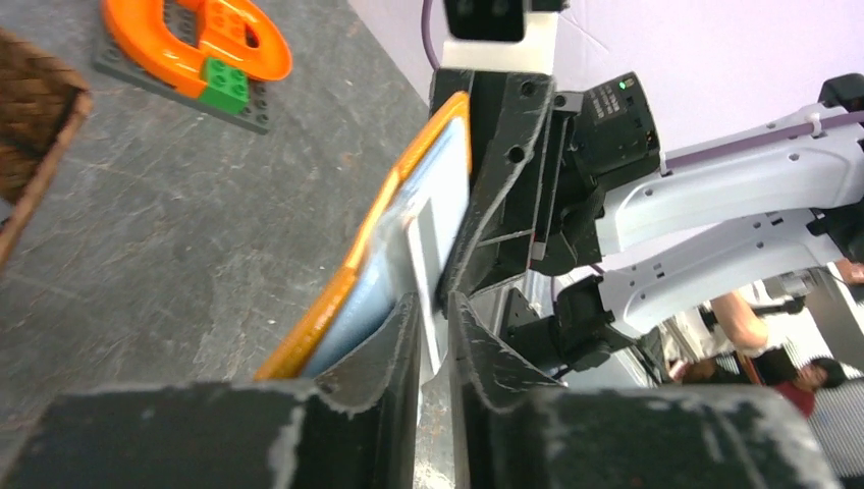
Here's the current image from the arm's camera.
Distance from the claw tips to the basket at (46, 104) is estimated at two hundred twenty-one millimetres.
